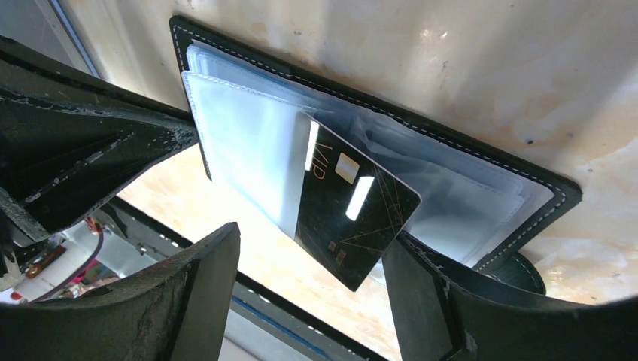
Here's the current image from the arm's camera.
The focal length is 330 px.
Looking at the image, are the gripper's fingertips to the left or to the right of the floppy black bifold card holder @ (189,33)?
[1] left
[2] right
[2] right
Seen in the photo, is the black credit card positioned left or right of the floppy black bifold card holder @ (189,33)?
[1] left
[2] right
[2] right
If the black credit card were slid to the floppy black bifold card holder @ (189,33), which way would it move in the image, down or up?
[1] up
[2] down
[1] up
